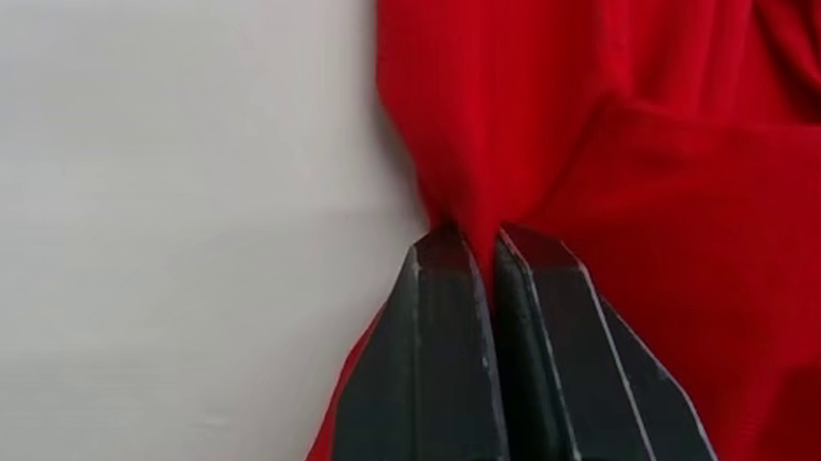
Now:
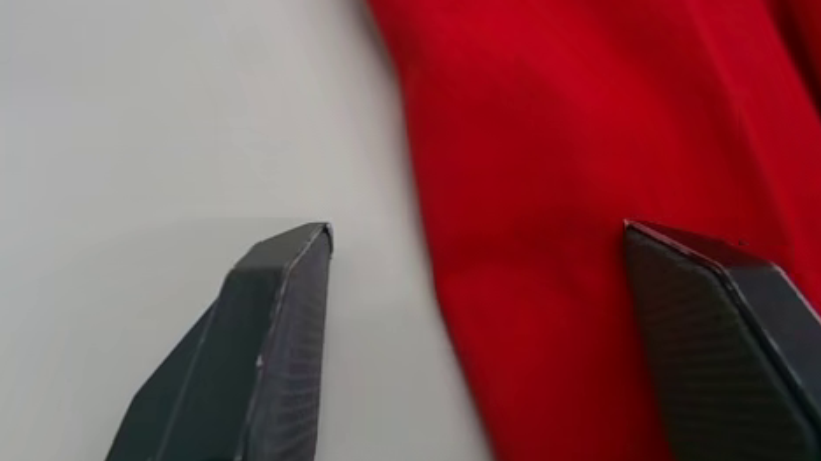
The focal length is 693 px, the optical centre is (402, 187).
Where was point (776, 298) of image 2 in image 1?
on the gripper
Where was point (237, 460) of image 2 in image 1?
on the gripper
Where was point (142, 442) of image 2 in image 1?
on the gripper
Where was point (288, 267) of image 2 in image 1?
on the gripper
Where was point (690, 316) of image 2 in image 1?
on the gripper
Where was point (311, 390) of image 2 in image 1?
on the gripper
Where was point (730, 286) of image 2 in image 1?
on the gripper
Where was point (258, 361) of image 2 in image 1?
on the gripper
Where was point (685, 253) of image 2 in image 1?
on the gripper
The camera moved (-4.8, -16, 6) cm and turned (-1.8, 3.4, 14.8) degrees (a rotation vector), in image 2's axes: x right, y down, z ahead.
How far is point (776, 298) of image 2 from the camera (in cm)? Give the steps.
Same point in image 1: it moves with the camera, so can't triangulate
Depth: about 6.7 cm
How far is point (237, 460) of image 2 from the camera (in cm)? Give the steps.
Same point in image 1: it moves with the camera, so can't triangulate
Depth: about 5.8 cm
